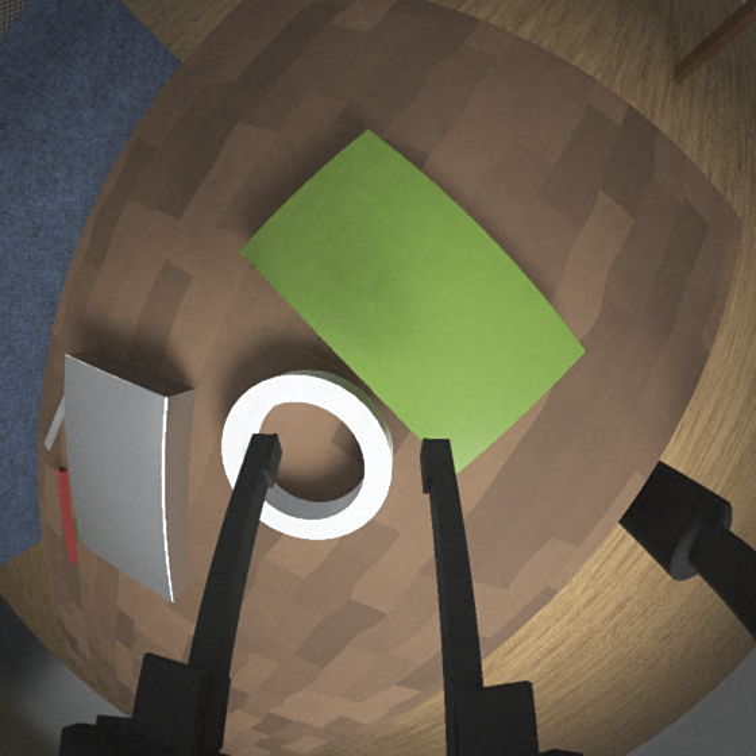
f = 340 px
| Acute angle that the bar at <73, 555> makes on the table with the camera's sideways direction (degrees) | 69 |
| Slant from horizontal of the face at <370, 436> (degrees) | 0 |
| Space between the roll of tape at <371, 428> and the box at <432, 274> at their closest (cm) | 0.9 |
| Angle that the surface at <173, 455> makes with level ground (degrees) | 90 |
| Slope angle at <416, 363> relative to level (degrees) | 0 |
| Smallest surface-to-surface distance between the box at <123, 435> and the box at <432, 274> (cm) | 9.5 |
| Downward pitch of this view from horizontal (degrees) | 81 |
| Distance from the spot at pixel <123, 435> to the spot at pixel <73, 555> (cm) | 27.9 |
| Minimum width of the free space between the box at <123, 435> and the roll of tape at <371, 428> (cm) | 3.9 |
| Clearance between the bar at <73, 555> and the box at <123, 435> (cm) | 5.4 |
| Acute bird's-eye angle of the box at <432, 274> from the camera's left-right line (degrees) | 46 |
